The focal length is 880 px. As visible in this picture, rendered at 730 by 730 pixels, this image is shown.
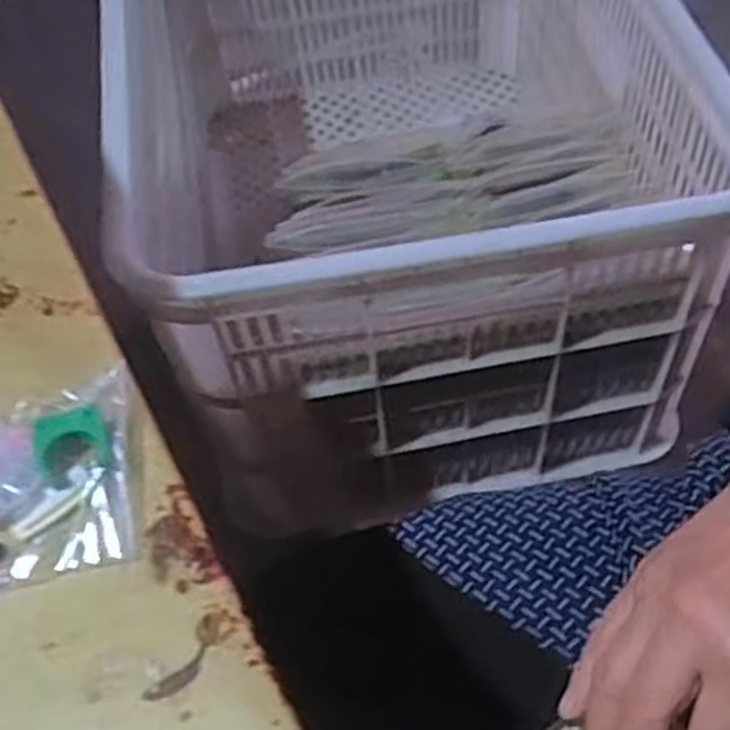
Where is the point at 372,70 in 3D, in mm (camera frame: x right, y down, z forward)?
(13, -357, 1096)

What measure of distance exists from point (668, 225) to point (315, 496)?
0.35 metres

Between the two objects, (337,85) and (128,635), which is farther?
(337,85)

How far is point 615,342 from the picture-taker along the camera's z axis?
2.034 ft

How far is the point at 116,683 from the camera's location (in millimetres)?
287

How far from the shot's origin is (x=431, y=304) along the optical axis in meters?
0.56

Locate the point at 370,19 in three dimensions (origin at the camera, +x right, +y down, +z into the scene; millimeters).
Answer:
(11, -402, 1053)

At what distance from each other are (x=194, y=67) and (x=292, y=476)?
54.8 centimetres

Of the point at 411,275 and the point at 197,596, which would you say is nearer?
the point at 197,596

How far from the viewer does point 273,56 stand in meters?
1.07

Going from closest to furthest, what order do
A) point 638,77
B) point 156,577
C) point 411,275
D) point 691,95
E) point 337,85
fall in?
1. point 156,577
2. point 411,275
3. point 691,95
4. point 638,77
5. point 337,85

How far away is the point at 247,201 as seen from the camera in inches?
38.48

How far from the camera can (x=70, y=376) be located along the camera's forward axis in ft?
1.18

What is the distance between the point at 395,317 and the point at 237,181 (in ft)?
1.63

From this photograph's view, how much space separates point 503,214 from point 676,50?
17.3 centimetres

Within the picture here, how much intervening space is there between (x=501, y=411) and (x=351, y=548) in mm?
186

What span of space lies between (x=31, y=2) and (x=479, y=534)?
157.2cm

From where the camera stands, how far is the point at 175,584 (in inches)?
11.95

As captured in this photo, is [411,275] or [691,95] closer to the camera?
[411,275]

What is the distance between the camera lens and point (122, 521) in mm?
315

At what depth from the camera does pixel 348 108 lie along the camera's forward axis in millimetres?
1078

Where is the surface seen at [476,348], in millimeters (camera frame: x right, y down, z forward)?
(79, -11, 609)

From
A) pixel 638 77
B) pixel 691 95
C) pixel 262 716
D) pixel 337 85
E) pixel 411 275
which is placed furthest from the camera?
pixel 337 85
